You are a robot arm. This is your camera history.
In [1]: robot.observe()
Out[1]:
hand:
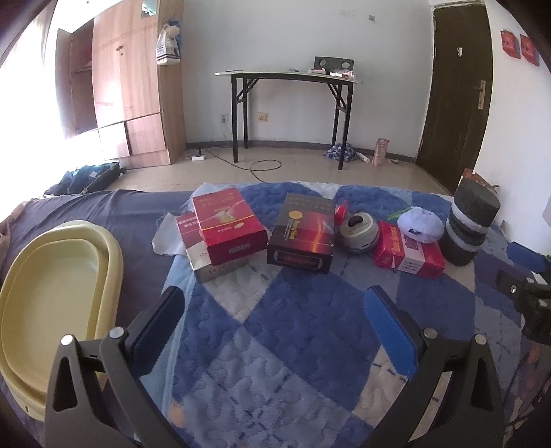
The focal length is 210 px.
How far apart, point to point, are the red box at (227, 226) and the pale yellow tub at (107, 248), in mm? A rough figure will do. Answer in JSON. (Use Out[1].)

{"estimate_mm": 159}

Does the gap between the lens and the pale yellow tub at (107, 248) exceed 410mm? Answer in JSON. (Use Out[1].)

{"estimate": false}

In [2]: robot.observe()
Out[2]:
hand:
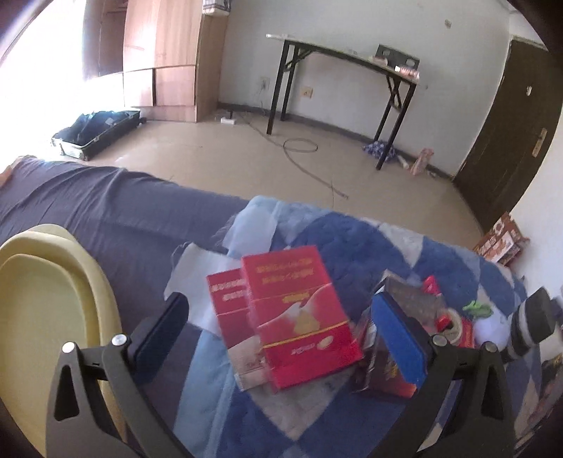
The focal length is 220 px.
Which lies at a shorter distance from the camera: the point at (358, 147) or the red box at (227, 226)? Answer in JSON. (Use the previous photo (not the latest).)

{"estimate": "red box at (227, 226)"}

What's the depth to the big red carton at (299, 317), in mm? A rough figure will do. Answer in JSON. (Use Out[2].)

{"estimate_mm": 120}

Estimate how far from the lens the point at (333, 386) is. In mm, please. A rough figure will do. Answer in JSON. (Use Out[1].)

{"estimate_mm": 129}

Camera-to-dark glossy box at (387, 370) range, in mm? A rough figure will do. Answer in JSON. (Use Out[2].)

{"estimate_mm": 101}

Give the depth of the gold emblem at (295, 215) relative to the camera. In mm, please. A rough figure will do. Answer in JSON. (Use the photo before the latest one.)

{"estimate_mm": 203}

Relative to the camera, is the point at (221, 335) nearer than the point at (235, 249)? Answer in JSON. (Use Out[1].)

{"estimate": true}

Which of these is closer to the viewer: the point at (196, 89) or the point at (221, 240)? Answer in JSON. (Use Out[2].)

{"estimate": "point at (221, 240)"}

